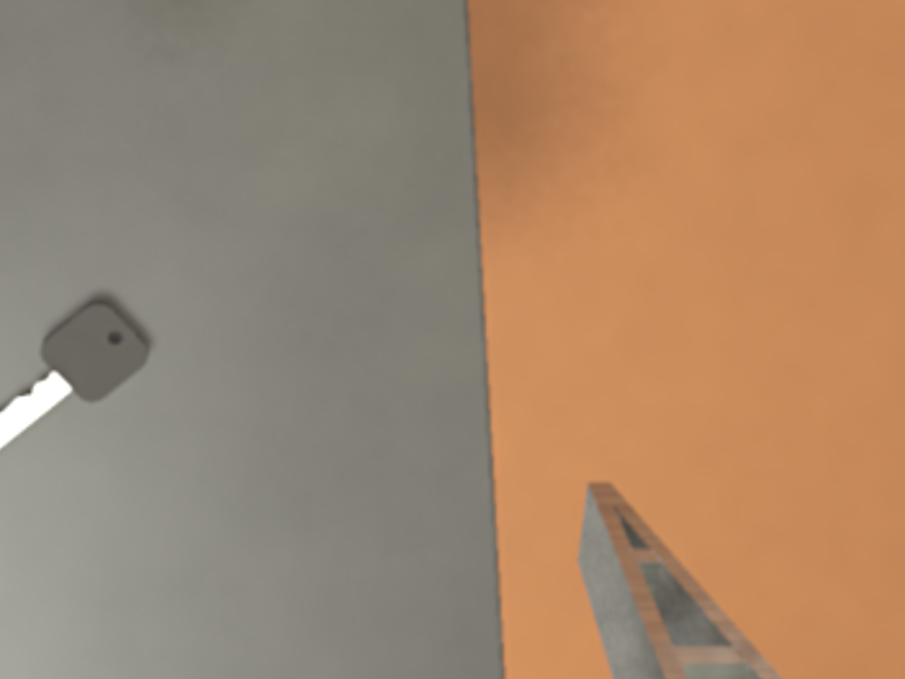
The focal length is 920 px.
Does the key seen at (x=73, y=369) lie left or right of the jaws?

I'd say left.

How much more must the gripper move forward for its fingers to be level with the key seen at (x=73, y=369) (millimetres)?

94 millimetres from the fingertips.

